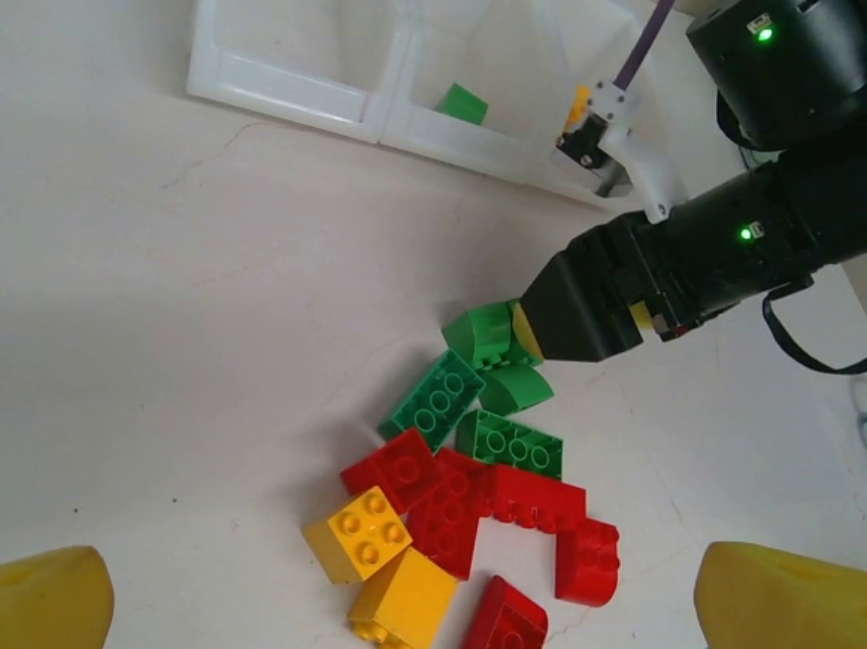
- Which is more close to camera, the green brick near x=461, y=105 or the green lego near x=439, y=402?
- The green lego
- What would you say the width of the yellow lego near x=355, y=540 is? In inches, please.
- 1.2 inches
